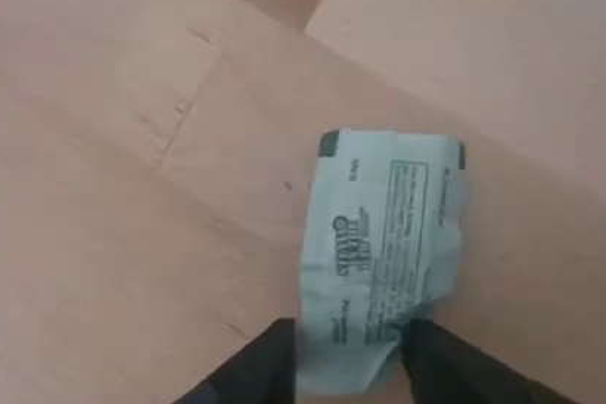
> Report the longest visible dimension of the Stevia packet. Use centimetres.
5.3
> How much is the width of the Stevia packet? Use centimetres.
3.2
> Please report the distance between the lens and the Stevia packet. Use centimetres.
9.5
